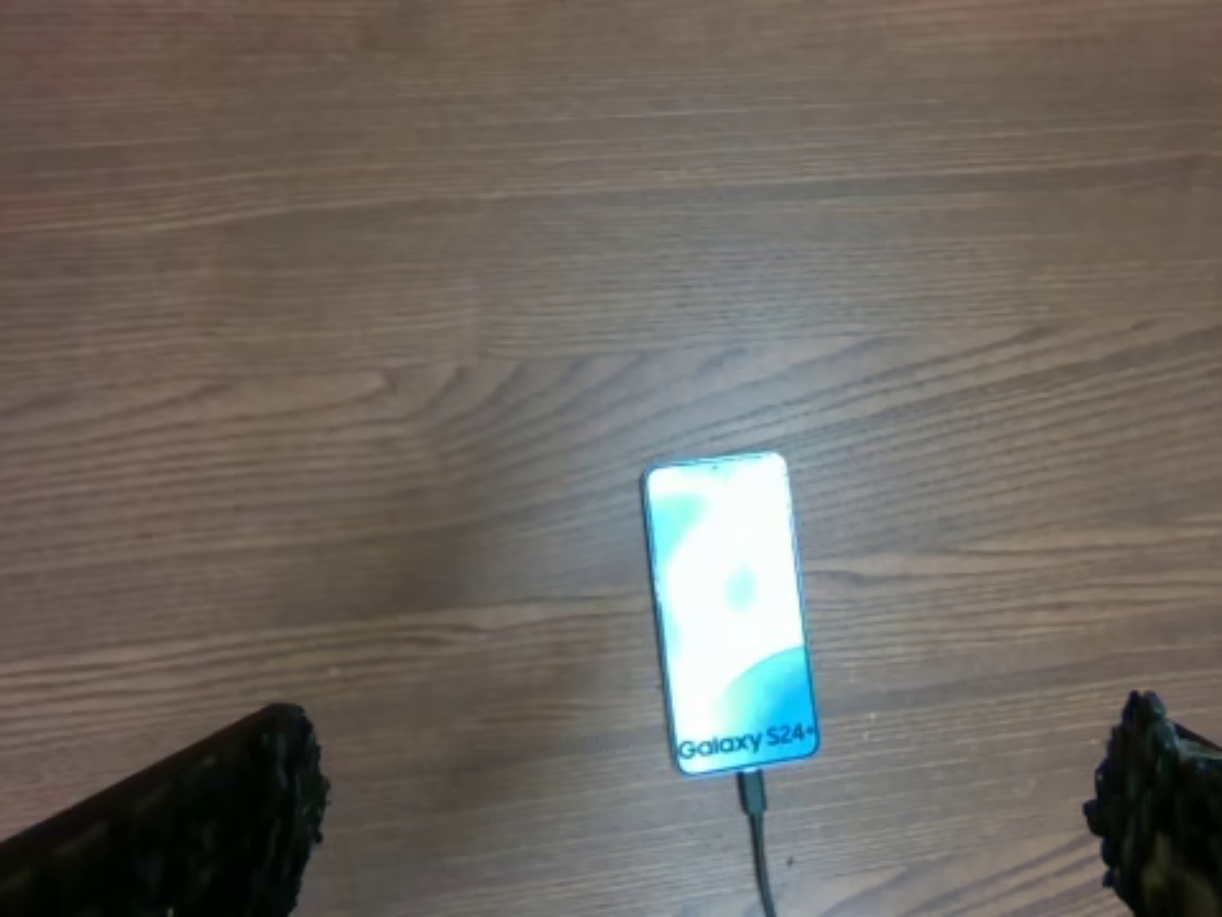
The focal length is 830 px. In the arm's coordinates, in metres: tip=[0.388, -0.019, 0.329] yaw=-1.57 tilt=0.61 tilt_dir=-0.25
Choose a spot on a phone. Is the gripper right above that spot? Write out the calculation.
Phone: pixel (726, 574)
Spot straight below the gripper: (607, 612)
Error right in the image ~ 0.060 m
Error up in the image ~ 0.020 m
Image right, in the arm's axes = (cos(yaw), sin(yaw)) = (cos(-1.57), sin(-1.57)) = (0.001, -1.000)
Image up, in the arm's axes = (-sin(yaw), cos(yaw)) = (1.000, 0.001)
Move = error right * image right + error up * image up = 0.060 * (0.001, -1.000) + 0.020 * (1.000, 0.001) = (0.020, -0.060) m
Goal = tip + move = (0.388, -0.019) + (0.020, -0.060) = (0.408, -0.079) m
Length of the move = sqrt(0.020**2 + (-0.060)**2) = 0.063 m
Lined up (within 0.02 m)? 0.063 >= 0.02, so no
